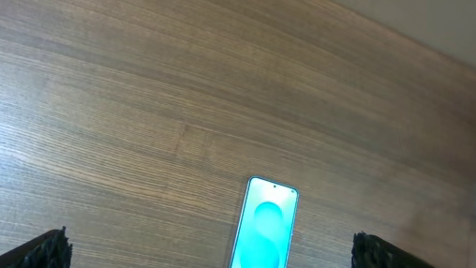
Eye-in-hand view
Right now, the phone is 29.6 cm from the gripper tips.
